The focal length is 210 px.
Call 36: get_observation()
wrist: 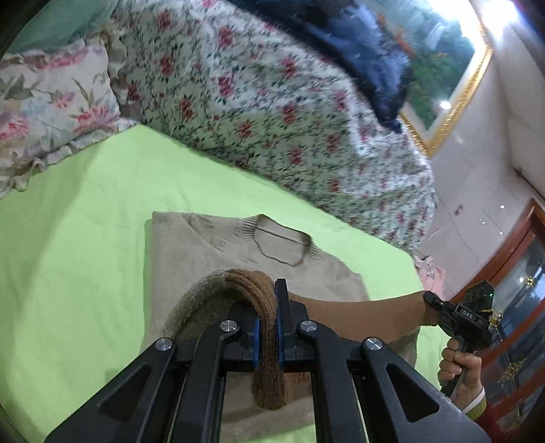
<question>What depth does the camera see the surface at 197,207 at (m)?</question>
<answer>~0.338 m</answer>
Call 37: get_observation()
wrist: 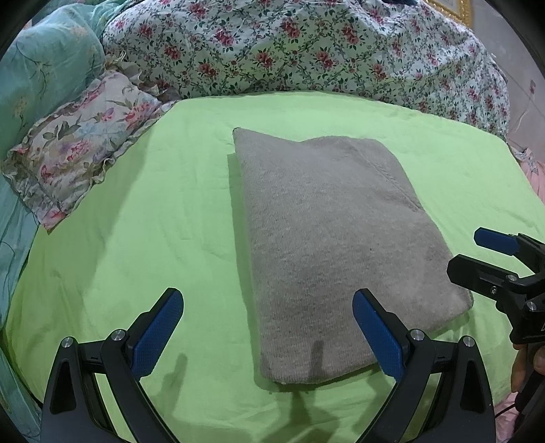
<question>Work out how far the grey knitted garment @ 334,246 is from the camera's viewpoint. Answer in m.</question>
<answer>~0.169 m</answer>
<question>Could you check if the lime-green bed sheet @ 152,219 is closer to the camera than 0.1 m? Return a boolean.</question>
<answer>false</answer>
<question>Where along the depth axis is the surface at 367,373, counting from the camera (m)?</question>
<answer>~0.145 m</answer>
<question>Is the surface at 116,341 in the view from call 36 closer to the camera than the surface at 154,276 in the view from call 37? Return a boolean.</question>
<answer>true</answer>
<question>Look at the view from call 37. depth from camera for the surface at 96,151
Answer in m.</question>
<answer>~0.309 m</answer>
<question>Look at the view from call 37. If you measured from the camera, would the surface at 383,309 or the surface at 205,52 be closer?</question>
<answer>the surface at 383,309</answer>
